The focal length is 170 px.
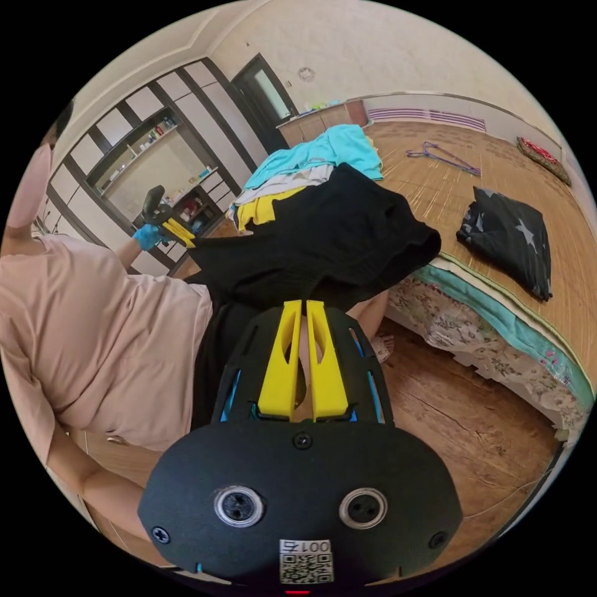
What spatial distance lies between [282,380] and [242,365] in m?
0.02

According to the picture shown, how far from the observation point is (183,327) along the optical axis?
25.0 centimetres

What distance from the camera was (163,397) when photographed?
172mm

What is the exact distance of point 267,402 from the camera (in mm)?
60

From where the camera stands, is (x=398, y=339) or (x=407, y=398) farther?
(x=398, y=339)

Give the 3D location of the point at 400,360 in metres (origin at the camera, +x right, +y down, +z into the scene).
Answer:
(0.474, 0.275, 0.724)

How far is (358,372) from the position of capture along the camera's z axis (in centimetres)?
7.1

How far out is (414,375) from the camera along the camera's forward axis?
66.0 cm

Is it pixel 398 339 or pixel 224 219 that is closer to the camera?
pixel 398 339

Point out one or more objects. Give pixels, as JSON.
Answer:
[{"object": "bed", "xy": [497, 323]}]

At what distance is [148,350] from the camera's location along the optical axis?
18.6 centimetres

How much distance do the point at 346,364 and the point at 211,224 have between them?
12.069 feet

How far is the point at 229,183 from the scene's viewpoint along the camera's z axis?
2.66 m

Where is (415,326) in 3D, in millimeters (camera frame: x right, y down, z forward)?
(393, 81, 516)

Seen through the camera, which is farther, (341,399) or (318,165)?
(318,165)

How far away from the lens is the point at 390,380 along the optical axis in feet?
2.29

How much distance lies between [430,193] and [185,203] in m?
3.54

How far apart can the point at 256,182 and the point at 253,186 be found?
1.48 inches
